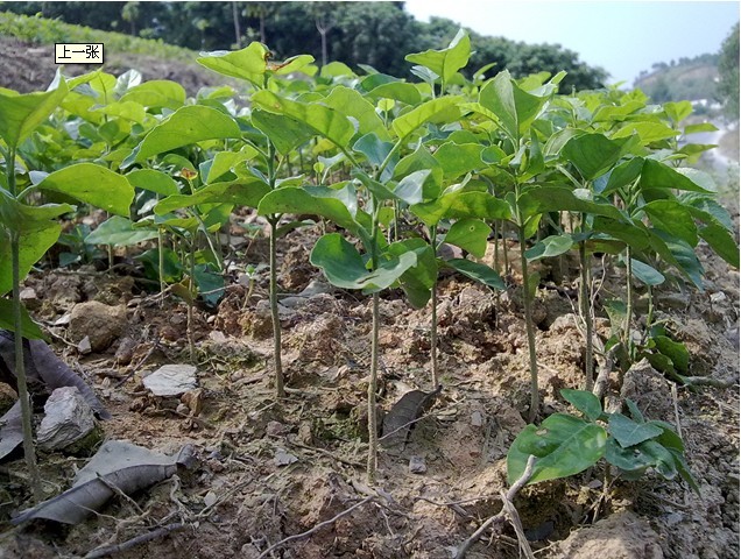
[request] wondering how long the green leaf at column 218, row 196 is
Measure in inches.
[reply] 3 inches
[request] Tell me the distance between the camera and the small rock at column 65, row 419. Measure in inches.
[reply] 30 inches
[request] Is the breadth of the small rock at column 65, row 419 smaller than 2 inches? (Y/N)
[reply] Y
